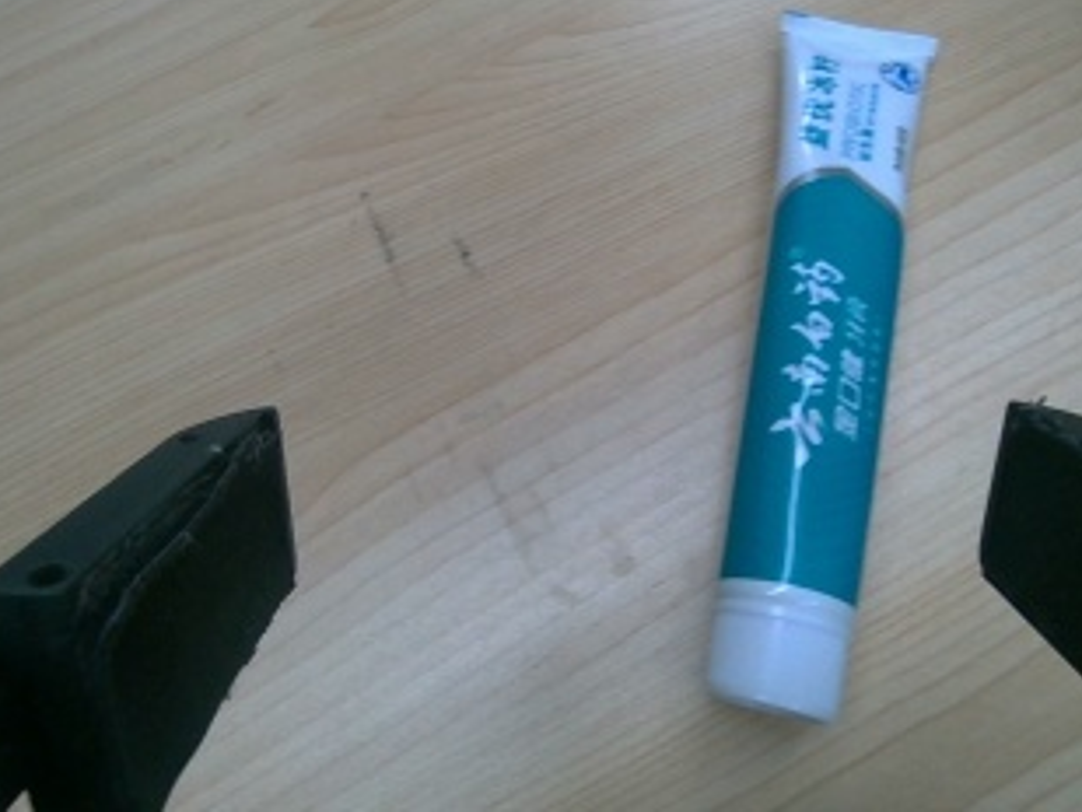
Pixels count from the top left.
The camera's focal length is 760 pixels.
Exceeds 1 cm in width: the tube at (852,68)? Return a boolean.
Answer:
True
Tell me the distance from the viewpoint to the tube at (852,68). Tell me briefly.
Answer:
The camera sees the tube at (852,68) at a depth of 21.8 cm.
